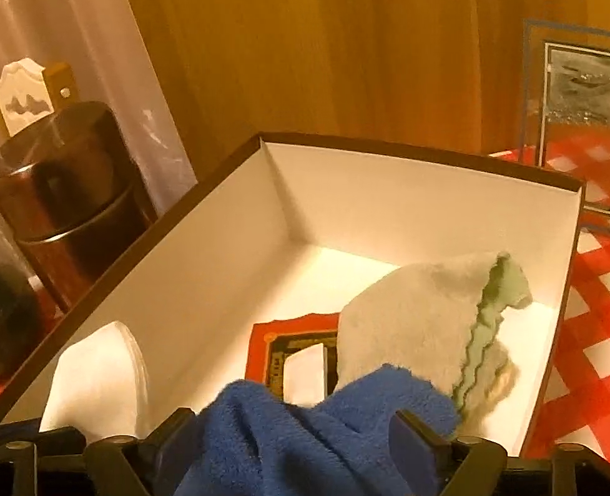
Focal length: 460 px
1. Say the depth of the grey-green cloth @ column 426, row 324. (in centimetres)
28.2cm
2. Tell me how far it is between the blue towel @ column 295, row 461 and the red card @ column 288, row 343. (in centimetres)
15.2cm
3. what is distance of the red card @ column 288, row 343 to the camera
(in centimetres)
33.7cm
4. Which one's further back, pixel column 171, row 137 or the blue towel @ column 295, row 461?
pixel column 171, row 137
